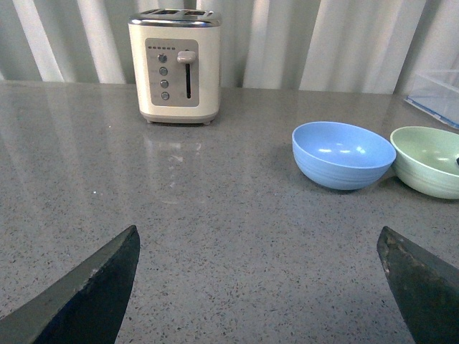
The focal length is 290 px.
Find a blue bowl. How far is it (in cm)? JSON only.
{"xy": [343, 157], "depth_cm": 43.2}
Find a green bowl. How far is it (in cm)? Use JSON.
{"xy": [421, 171], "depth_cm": 35.4}
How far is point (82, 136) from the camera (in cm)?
49.9
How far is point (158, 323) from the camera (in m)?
0.224
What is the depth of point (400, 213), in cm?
34.9
